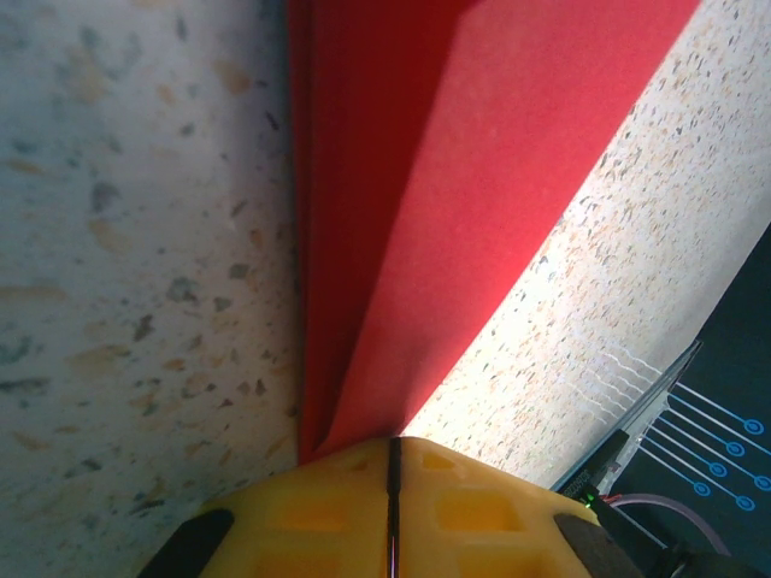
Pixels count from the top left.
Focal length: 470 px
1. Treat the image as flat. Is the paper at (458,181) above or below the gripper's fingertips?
above
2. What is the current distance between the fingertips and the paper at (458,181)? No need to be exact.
6 cm
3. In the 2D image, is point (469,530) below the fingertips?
yes
